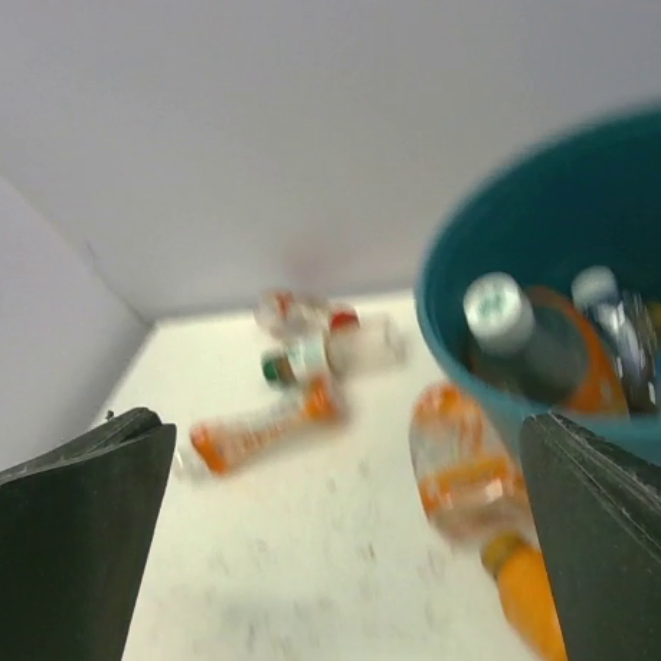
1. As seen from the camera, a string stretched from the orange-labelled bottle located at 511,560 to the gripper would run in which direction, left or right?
Left.
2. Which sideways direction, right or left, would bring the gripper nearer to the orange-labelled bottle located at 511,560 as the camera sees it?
Right.
